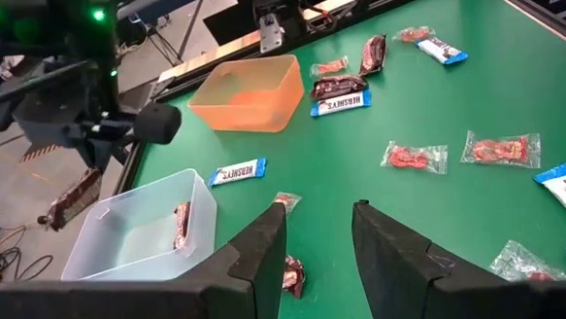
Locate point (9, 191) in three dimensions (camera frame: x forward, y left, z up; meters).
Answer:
(2.820, 2.425, -0.280)

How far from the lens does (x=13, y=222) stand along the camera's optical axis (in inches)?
96.40

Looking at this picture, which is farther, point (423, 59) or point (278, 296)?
point (423, 59)

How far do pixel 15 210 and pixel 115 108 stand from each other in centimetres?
300.7

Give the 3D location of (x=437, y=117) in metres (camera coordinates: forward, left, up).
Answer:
(0.405, -0.202, 0.055)

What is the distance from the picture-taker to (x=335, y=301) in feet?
1.015

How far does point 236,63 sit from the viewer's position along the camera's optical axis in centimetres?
59.6

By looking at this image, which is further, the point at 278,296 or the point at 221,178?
the point at 221,178

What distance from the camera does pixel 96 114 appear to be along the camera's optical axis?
0.993 feet

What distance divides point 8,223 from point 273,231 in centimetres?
324.2

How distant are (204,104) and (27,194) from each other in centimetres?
290.7

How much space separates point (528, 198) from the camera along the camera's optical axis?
0.976ft

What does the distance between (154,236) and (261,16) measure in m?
0.595

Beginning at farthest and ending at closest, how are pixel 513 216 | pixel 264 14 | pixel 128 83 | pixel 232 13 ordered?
1. pixel 128 83
2. pixel 232 13
3. pixel 264 14
4. pixel 513 216

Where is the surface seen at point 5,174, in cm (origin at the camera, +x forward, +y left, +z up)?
(308.9, 269.3, -14.6)

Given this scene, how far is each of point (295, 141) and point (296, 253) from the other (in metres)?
0.183

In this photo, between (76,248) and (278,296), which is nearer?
(278,296)

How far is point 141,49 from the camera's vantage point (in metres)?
3.915

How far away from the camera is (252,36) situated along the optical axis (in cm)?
80.4

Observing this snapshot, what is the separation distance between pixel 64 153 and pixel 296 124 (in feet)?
10.150

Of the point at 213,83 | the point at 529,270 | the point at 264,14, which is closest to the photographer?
the point at 529,270

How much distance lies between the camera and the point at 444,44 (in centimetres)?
48.0

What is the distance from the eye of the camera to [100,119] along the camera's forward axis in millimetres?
308
